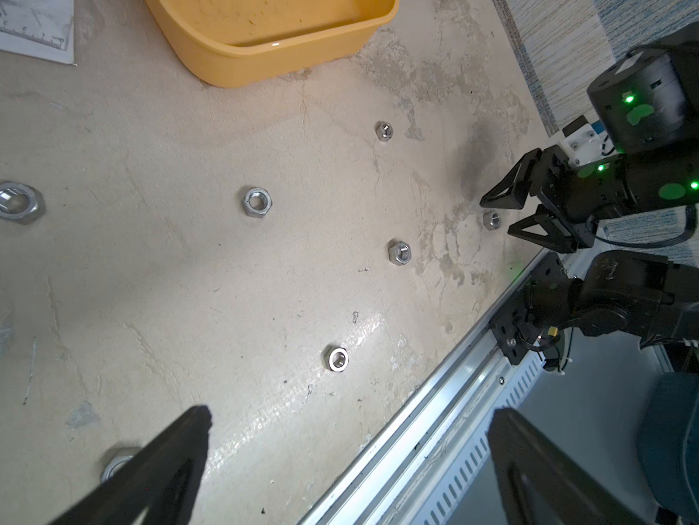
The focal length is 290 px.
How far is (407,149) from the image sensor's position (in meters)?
0.370

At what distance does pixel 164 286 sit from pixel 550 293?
1.496 feet

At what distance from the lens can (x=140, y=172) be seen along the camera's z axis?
238 millimetres

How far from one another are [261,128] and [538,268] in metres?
0.444

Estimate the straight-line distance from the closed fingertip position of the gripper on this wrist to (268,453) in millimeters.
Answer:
208

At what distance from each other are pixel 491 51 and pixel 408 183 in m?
0.312

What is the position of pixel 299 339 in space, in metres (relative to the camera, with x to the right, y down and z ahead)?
(-0.047, 0.068, 0.282)

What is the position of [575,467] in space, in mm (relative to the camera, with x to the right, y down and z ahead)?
(56, 48, 73)

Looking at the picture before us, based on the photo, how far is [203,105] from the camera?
0.867 feet

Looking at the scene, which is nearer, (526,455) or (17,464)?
(526,455)

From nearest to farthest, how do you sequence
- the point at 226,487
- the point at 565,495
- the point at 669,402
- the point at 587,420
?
the point at 565,495, the point at 226,487, the point at 587,420, the point at 669,402

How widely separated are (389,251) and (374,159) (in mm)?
104

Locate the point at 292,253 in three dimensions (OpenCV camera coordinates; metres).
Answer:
(-0.056, -0.009, 0.288)

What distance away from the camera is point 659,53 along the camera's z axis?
0.647 ft

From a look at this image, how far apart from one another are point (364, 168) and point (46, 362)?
30.5 cm

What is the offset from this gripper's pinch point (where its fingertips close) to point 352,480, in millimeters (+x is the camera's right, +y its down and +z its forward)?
(1, 151, 196)

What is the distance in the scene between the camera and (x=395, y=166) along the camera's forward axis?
0.357 metres

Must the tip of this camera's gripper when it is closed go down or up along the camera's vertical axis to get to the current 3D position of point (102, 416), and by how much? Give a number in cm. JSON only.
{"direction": "down", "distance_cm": 5.4}

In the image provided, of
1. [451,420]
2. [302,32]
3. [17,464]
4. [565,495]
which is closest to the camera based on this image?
[565,495]

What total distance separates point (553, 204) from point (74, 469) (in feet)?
1.489

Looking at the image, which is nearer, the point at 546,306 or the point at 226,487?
the point at 226,487

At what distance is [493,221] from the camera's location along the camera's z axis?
42.7 centimetres

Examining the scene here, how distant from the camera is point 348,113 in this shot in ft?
1.098

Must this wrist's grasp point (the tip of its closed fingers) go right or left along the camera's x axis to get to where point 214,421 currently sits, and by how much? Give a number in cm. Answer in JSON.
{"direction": "left", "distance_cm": 11.1}

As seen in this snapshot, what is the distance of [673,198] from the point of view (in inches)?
9.47

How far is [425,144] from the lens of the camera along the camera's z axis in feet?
1.261

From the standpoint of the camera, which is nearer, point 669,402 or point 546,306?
point 546,306
